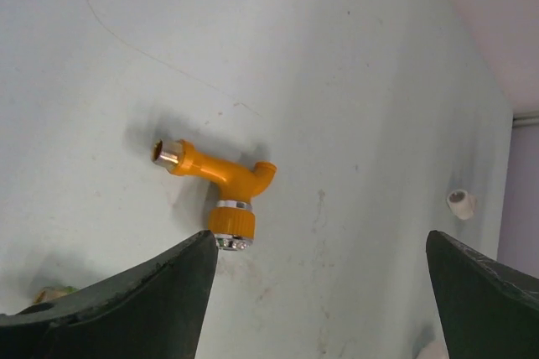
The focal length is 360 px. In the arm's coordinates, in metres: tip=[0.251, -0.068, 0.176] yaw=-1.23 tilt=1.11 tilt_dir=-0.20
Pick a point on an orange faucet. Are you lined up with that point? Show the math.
Orange faucet: pixel (218, 181)
Where the gripper would land if lowered vertically: (153, 218)
Error right in the picture: about 0.044 m
Error up in the picture: about 0.027 m
Picture right, in the arm's axes = (cos(yaw), sin(yaw)) = (cos(-1.23), sin(-1.23)) = (0.334, -0.942)
Picture up, in the arm's axes = (-sin(yaw), cos(yaw)) = (0.942, 0.334)
Move = error right * picture right + error up * picture up = 0.044 * (0.334, -0.942) + 0.027 * (0.942, 0.334) = (0.040, -0.032) m
New position = tip + move = (0.251, -0.068) + (0.040, -0.032) = (0.291, -0.100) m
Length of the move = sqrt(0.040^2 + (-0.032)^2) = 0.051 m
Lined up (within 0.02 m)? 0.051 >= 0.02, so no
